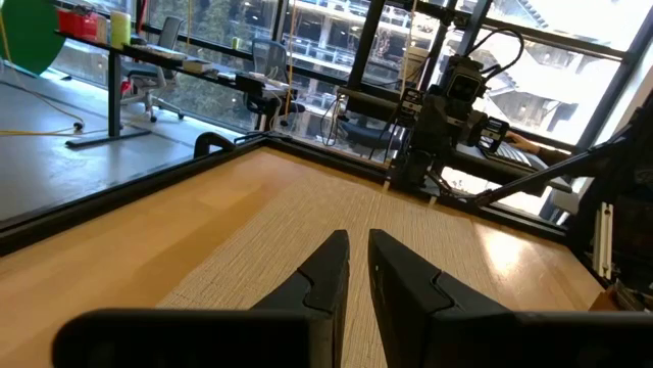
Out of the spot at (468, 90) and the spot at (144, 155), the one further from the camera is the spot at (144, 155).
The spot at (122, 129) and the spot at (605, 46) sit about 13.5 ft from each other.
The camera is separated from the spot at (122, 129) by 10.1 ft.
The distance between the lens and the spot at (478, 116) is 1.9 ft.
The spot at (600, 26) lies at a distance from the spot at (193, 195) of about 10.5 ft.
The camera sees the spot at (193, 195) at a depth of 1.7 ft.
